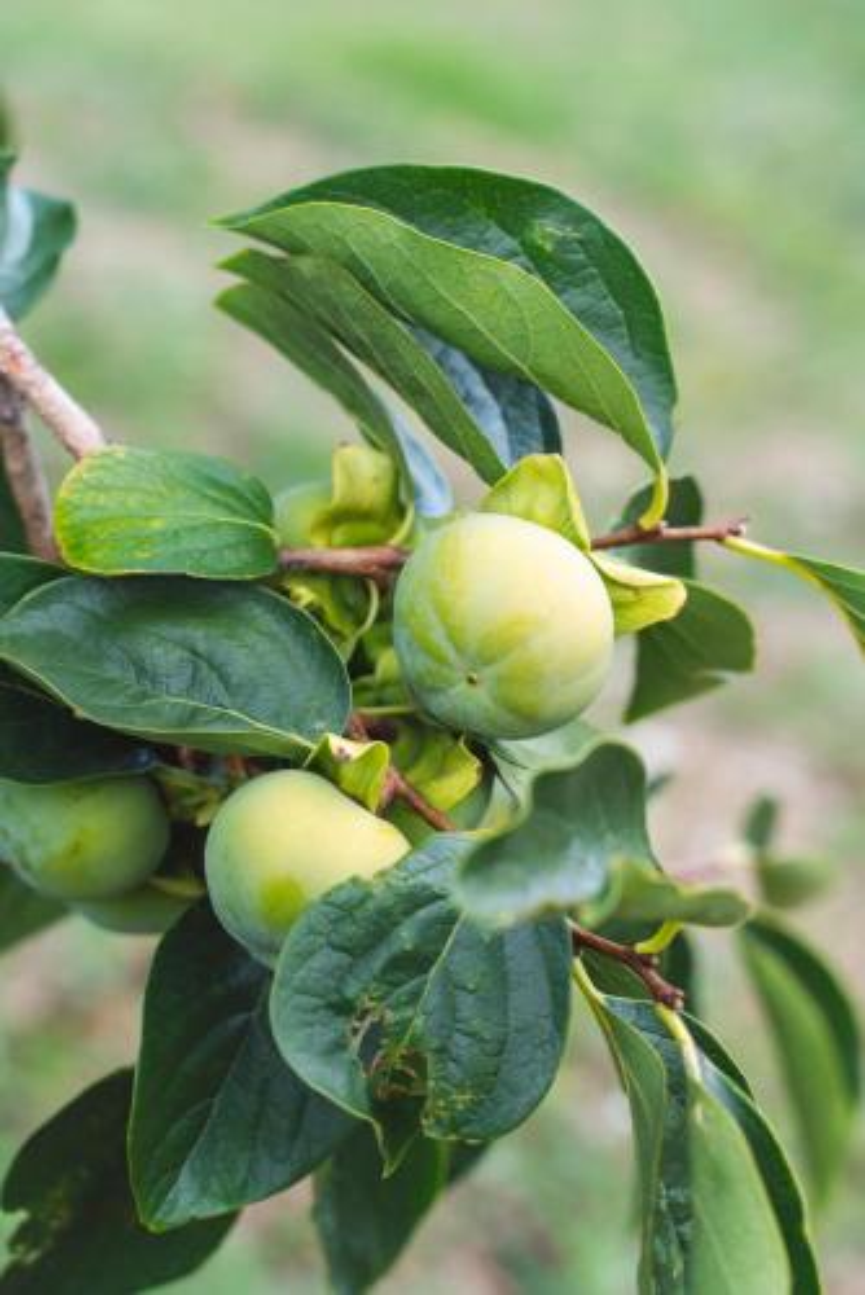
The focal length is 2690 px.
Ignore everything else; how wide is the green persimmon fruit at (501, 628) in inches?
2.0 in
